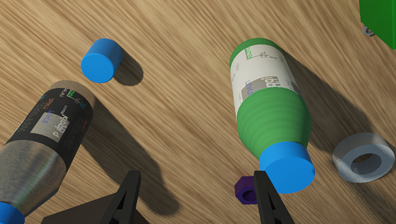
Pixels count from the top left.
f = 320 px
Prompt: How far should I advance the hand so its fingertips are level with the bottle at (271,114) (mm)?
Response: 69 millimeters

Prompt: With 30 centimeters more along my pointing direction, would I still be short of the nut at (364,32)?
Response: No

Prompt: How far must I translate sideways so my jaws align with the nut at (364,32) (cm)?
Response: Right 14.4 centimeters

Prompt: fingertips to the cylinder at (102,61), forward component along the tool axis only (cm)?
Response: 14.9 centimeters

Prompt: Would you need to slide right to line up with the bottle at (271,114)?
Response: Yes

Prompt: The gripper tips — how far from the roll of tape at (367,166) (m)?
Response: 0.302 meters

